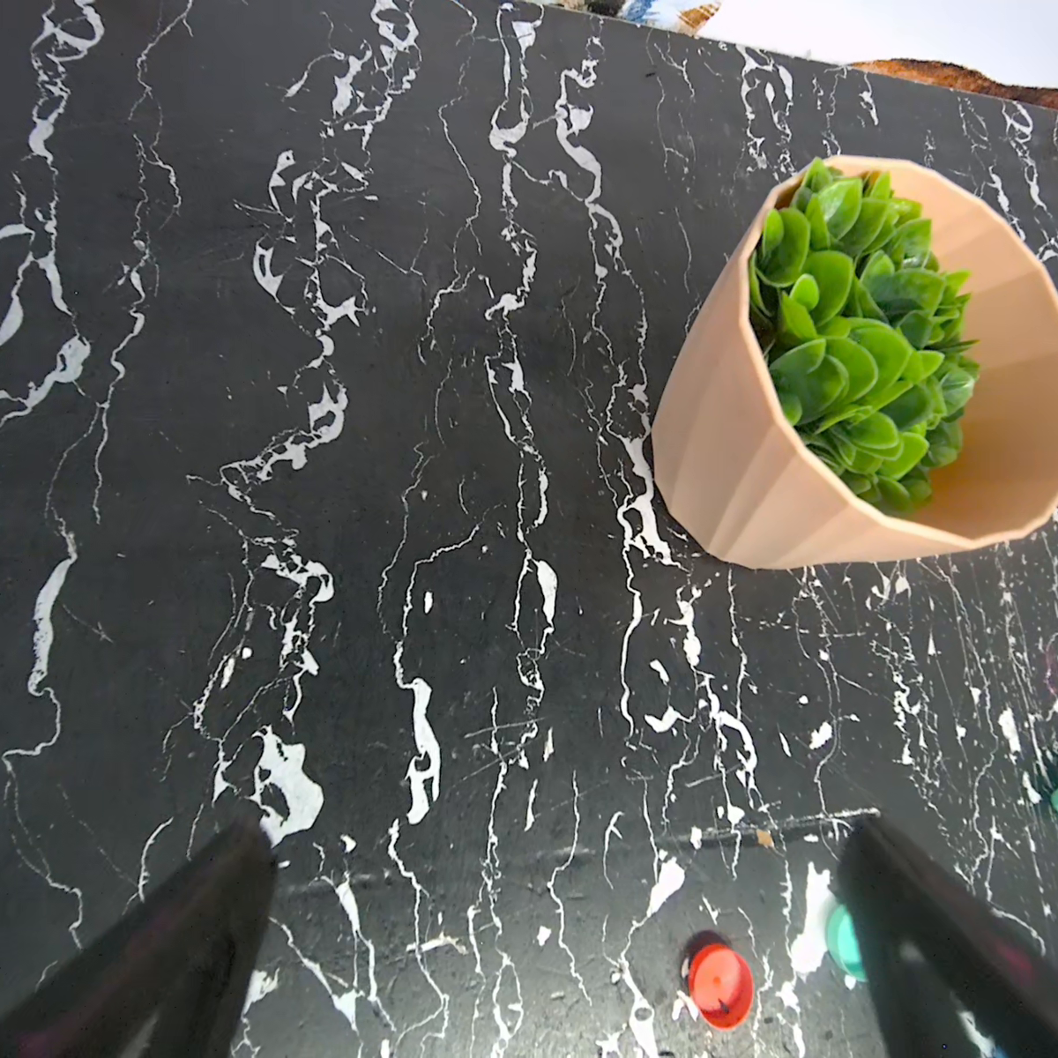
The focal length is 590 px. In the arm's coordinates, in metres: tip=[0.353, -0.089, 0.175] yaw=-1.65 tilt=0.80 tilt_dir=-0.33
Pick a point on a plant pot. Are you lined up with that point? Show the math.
Plant pot: at (755, 497)
Going straight down, the gripper lands at: (469, 768)
Gap right in the picture ≈ 0.088 m
Gap up in the picture ≈ 0.087 m
Picture right, in the arm's axes = (cos(yaw), sin(yaw)) = (cos(-1.65), sin(-1.65)) = (-0.079, -0.997)
Picture up, in the arm's axes = (-sin(yaw), cos(yaw)) = (0.997, -0.079)
Move = gap right × picture right + gap up × picture up = 0.088 × (-0.079, -0.997) + 0.087 × (0.997, -0.079) = (0.080, -0.095) m
New position = tip + move = (0.353, -0.089) + (0.080, -0.095) = (0.433, -0.184) m
Length of the move = √(0.080² + (-0.095)²) = 0.124 m
Lined up (within 0.02 m)? 0.124 ≥ 0.02, so no
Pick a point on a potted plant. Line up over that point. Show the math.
Potted plant: at (808, 465)
Going straight down, the gripper lands at: (469, 768)
Gap right in the picture ≈ 0.083 m
Gap up in the picture ≈ 0.084 m
Picture right, in the arm's axes = (cos(yaw), sin(yaw)) = (cos(-1.65), sin(-1.65)) = (-0.079, -0.997)
Picture up, in the arm's axes = (-sin(yaw), cos(yaw)) = (0.997, -0.079)
Move = gap right × picture right + gap up × picture up = 0.083 × (-0.079, -0.997) + 0.084 × (0.997, -0.079) = (0.077, -0.089) m
New position = tip + move = (0.353, -0.089) + (0.077, -0.089) = (0.430, -0.178) m
Length of the move = √(0.077² + (-0.089)²) = 0.118 m
Lined up before moving (within 0.02 m)? 0.118 ≥ 0.02, so no
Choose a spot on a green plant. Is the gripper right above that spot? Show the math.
Green plant: at (855, 314)
Going straight down, the gripper lands at: (469, 768)
Gap right in the picture ≈ 0.103 m
Gap up in the picture ≈ 0.131 m
Picture right, in the arm's axes = (cos(yaw), sin(yaw)) = (cos(-1.65), sin(-1.65)) = (-0.079, -0.997)
Picture up, in the arm's axes = (-sin(yaw), cos(yaw)) = (0.997, -0.079)
Move = gap right × picture right + gap up × picture up = 0.103 × (-0.079, -0.997) + 0.131 × (0.997, -0.079) = (0.122, -0.113) m
New position = tip + move = (0.353, -0.089) + (0.122, -0.113) = (0.475, -0.202) m
Length of the move = √(0.122² + (-0.113)²) = 0.166 m
Lined up (within 0.02 m)? 0.166 ≥ 0.02, so no
